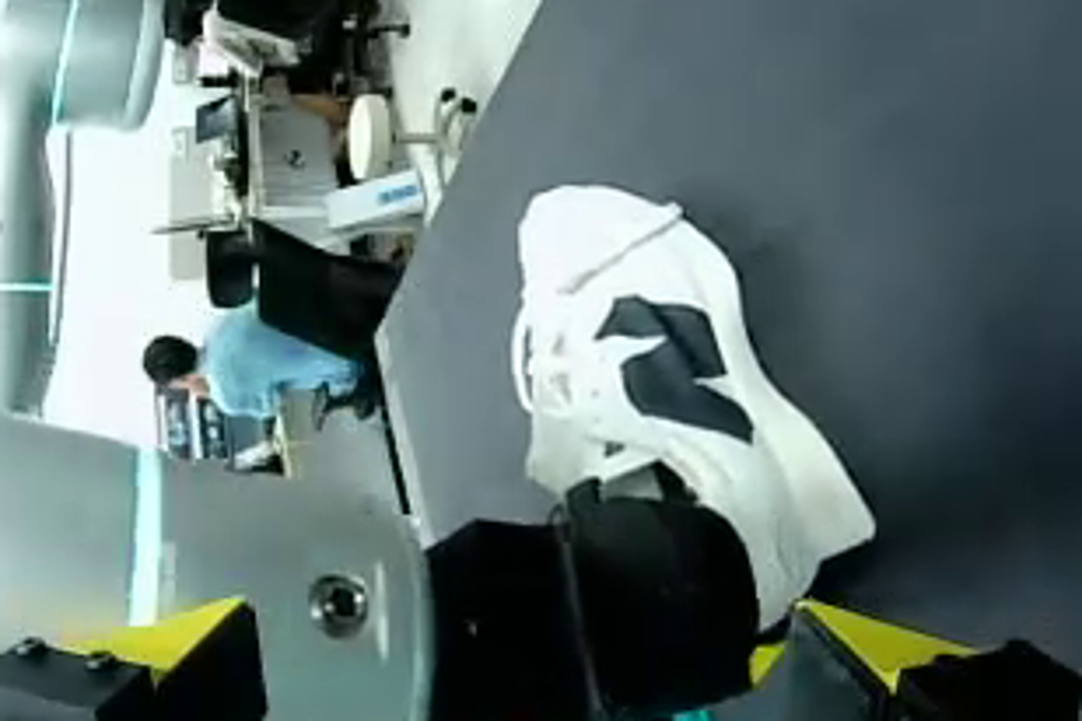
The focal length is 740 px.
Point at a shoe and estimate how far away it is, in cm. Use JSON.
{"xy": [639, 369], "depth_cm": 35.0}
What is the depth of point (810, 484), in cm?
33.2
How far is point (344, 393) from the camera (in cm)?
256.3
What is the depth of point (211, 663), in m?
0.087
